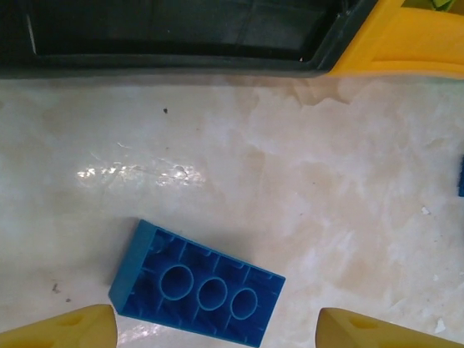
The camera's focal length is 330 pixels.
With x growing to the right, is centre_x minus the black container seen at (8,37)'s x less than zero?
no

If you swept your gaze across the photo from one side edge to the other, which edge, left or right, should you start from to reach the black container seen at (8,37) as early as possible?
left

Would the part of the yellow container seen at (418,39) be in the half of this photo touching the neighbouring image if the neighbour went on the left?
no

